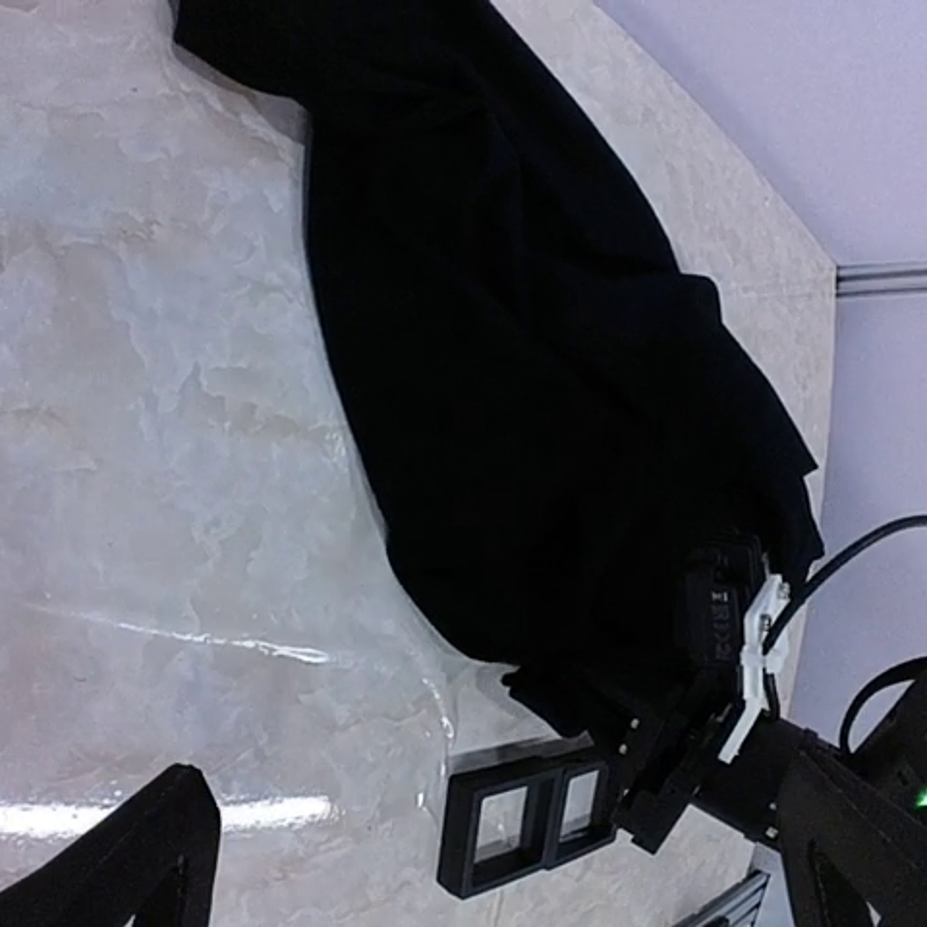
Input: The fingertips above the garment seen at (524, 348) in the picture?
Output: No.
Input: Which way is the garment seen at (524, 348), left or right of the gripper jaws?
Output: Right, as far as I can tell.
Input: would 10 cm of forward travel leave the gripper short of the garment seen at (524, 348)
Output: yes
